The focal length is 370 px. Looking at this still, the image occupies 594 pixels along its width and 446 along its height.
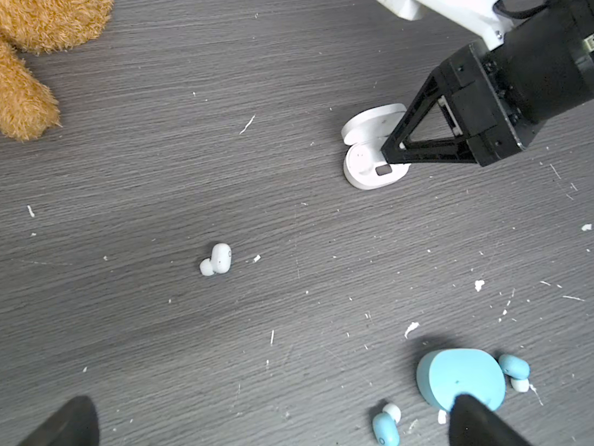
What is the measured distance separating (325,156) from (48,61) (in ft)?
0.863

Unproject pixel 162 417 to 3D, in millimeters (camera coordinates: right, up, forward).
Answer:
(-93, -124, 247)

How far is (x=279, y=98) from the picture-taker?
0.347 m

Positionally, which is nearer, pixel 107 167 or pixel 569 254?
pixel 107 167

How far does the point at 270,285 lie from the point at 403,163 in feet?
0.454

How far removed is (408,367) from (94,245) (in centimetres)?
25.8

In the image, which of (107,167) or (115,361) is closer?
(115,361)

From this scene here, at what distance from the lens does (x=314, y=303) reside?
29.4 cm

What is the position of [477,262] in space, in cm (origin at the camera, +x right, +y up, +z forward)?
(15.7, -3.2, 33.7)

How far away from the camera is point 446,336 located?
0.310m

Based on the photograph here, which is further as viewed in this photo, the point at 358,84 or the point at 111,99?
the point at 358,84

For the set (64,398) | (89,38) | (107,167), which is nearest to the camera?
(64,398)

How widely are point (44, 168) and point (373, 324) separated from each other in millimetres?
289

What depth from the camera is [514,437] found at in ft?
0.268

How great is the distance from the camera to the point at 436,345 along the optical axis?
0.306m

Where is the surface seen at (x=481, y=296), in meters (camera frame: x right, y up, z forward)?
(0.156, -0.057, 0.328)

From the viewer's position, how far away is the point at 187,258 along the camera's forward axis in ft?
0.927

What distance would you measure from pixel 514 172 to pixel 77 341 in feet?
1.345

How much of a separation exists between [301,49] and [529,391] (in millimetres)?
348

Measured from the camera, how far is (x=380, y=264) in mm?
317

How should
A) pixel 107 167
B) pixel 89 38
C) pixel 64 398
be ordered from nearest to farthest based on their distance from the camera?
pixel 64 398 < pixel 107 167 < pixel 89 38

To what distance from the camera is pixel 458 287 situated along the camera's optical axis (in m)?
0.326

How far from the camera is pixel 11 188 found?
268 millimetres
